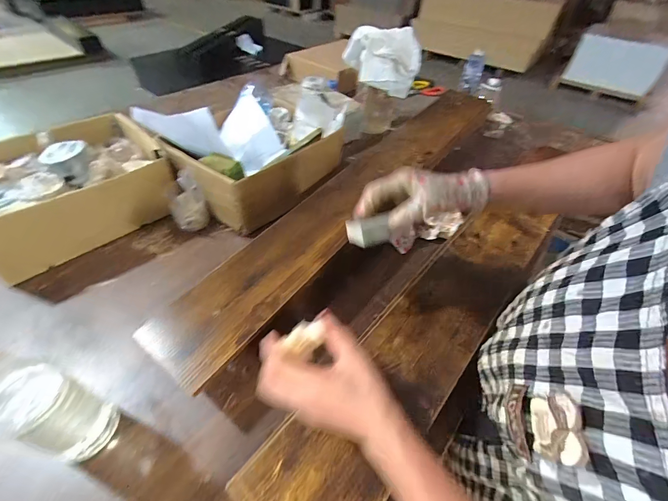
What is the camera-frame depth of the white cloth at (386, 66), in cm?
84.6
